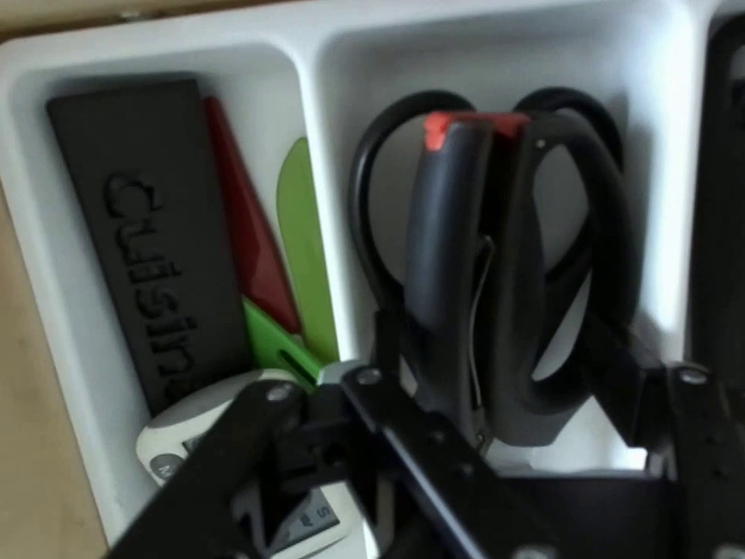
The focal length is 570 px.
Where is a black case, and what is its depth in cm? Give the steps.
Location: (147, 234)
Edge pixels: (119, 87), (220, 379)
Apparent size = sqrt((220 - 119)**2 + (379 - 87)**2) = 309 px
Physical size ~ 10.4 cm
Distance from the camera = focal length * physical size / apparent size = 570 * 10.4 / 309 = 19.2 cm
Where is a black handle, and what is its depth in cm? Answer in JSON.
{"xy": [741, 202], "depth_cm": 16.5}
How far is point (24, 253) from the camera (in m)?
0.177
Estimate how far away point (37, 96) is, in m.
0.168
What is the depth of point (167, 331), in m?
0.201
